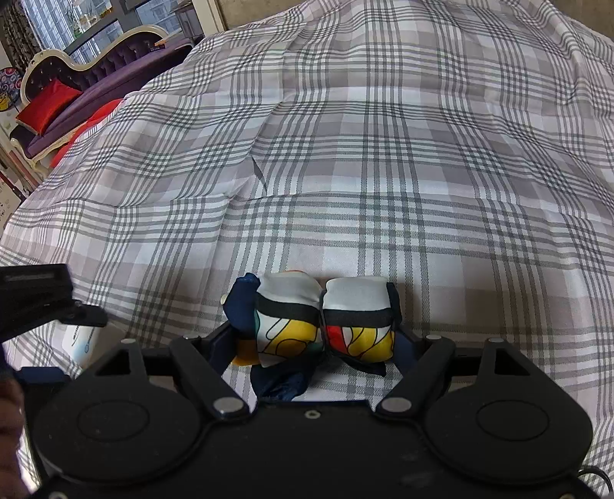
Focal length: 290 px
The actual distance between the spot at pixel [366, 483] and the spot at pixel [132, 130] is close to 0.443 metres.
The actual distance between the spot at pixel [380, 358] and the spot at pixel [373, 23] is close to 0.404 metres.
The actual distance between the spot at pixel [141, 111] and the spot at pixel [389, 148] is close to 0.367 metres.
